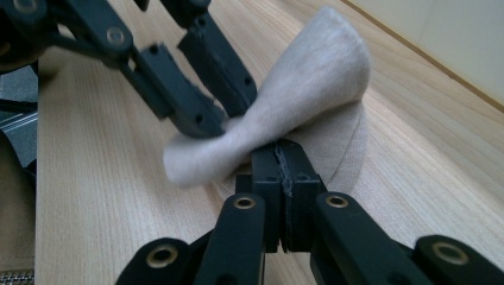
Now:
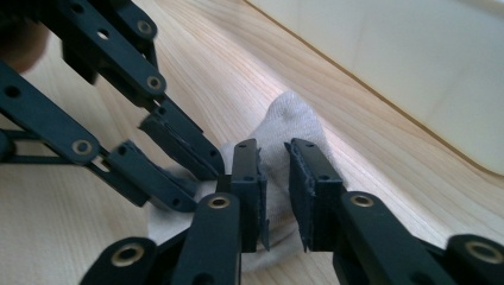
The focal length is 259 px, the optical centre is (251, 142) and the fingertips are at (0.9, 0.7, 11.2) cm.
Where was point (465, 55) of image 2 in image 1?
out of view
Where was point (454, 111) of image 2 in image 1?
out of view
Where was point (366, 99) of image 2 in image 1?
[433, 75]
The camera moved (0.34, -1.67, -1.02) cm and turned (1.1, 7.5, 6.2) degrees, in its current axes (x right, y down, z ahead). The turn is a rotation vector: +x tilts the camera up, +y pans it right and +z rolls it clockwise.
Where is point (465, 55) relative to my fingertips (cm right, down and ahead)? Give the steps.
In image 1: out of view, so can't triangulate
Depth by eye ≈ 11.0 cm
Right of the camera = (x − centre x) × depth / focal length = (465 − 251) × 11.0 / 259 = 9.1 cm
Down from the camera = (y − centre y) × depth / focal length = (55 − 142) × 11.0 / 259 = -3.7 cm
Offset = (right, down, depth) − fingertips = (9.1, -3.7, 11.0) − (0.9, 0.7, 11.2) = (8.2, -4.4, -0.2) cm
Would closing now pinch that exact spot? no
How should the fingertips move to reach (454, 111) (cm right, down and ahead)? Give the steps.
In image 1: out of view, so can't triangulate
Depth by eye ≈ 12.9 cm
Right of the camera = (x − centre x) × depth / focal length = (454 − 251) × 12.9 / 259 = 10.1 cm
Down from the camera = (y − centre y) × depth / focal length = (111 − 142) × 12.9 / 259 = -1.5 cm
Offset = (right, down, depth) − fingertips = (10.1, -1.5, 12.9) − (0.9, 0.7, 11.2) = (9.2, -2.2, 1.7) cm
Would closing now pinch that exact spot? no
